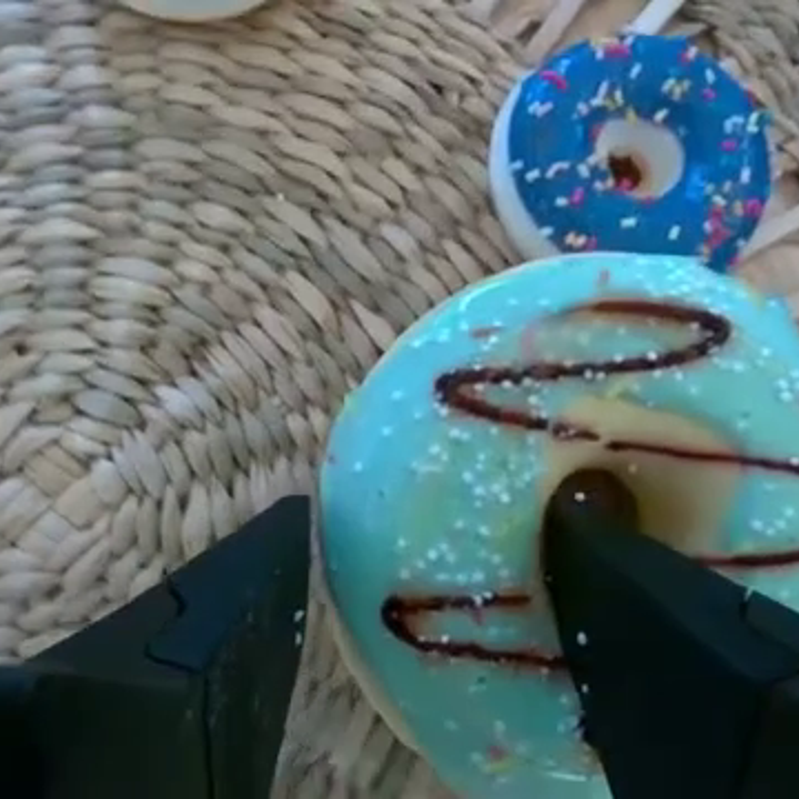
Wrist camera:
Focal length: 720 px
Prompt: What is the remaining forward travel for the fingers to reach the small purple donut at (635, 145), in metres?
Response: About 0.038 metres

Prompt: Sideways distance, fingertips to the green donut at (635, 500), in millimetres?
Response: Right 31 millimetres

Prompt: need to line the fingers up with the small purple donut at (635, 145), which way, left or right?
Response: Right

